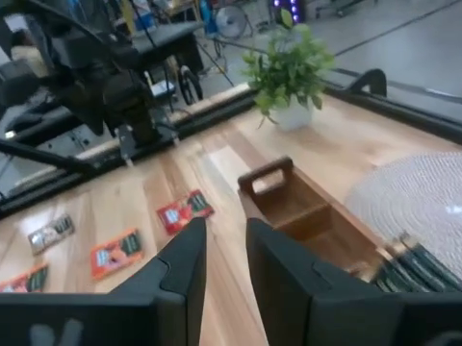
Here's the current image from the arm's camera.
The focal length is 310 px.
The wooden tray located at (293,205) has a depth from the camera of 0.386 m.
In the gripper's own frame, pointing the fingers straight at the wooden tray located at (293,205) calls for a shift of 0.108 m right and 0.115 m down.
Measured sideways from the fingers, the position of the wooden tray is 0.108 m right.
